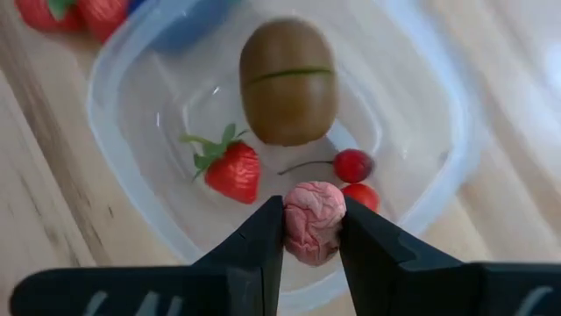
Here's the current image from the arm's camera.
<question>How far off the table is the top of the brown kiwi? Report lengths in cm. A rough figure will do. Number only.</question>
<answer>5</answer>
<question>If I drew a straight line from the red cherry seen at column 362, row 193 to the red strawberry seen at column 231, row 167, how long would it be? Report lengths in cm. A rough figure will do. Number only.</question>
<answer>8</answer>
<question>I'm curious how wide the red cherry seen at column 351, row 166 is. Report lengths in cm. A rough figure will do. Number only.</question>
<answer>2</answer>
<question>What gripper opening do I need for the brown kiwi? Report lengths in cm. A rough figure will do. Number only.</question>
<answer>5</answer>
